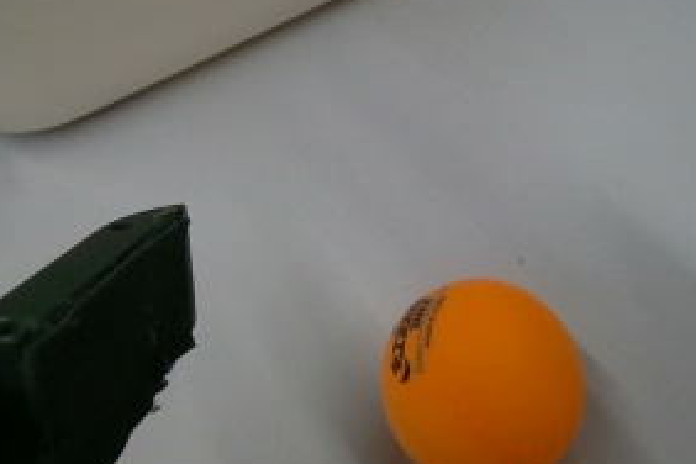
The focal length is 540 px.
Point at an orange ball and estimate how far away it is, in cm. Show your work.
Pixel: (482, 361)
Edge pixels: (381, 378), (581, 378)
Apparent size = 581 - 381 = 200 px
Physical size ~ 3.8 cm
Depth = focal length * physical size / apparent size = 540 * 3.8 / 200 = 10.3 cm
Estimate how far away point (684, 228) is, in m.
0.150
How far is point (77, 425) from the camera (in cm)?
5.2
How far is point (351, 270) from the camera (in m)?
0.149
